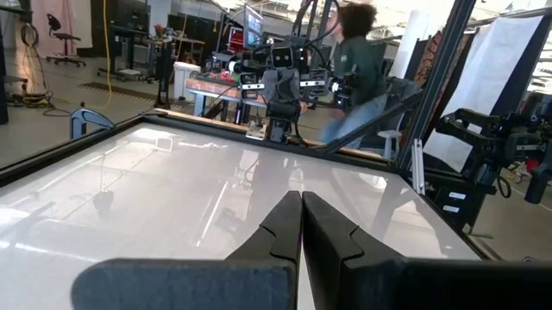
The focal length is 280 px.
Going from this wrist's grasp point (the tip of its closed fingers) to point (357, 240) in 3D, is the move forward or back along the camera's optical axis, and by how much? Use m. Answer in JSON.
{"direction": "back", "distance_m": 0.043}

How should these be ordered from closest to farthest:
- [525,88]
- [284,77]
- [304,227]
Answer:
[304,227]
[284,77]
[525,88]

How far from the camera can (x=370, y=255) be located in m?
0.060

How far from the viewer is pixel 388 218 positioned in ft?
1.726

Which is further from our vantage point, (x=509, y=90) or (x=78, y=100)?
(x=78, y=100)

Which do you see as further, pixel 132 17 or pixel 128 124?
pixel 132 17

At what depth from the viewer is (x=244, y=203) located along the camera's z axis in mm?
466

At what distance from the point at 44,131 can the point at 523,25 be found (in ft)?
13.565

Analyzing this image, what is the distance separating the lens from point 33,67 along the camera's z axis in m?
3.689

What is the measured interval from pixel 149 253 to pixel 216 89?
154.8 centimetres

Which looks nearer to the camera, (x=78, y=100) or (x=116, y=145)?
(x=116, y=145)

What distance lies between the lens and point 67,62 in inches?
193.08

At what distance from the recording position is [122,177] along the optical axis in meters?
0.464

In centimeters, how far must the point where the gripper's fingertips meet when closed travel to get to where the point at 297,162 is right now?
59.9

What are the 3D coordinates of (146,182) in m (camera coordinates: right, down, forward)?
(-0.221, 0.041, 0.467)

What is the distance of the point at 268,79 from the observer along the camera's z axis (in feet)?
1.863

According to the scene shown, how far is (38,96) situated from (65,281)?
4095mm

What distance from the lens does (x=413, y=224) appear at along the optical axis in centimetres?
52.2

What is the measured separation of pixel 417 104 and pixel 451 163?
2.305 m

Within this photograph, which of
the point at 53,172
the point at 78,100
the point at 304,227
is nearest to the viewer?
the point at 304,227

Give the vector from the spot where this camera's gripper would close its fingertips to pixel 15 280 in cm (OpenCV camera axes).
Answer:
(-25.3, 9.5, 14.8)

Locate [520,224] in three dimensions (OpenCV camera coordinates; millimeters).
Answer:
(2484, 685, 2827)

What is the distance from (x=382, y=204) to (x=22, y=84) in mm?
4503

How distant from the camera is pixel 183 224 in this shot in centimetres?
38.4

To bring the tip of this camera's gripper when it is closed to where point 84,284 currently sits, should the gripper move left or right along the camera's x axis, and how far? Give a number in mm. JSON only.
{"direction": "left", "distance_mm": 35}

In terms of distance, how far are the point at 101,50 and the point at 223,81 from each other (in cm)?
440.9

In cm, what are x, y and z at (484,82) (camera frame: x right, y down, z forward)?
(176.4, -64.3, 236.0)
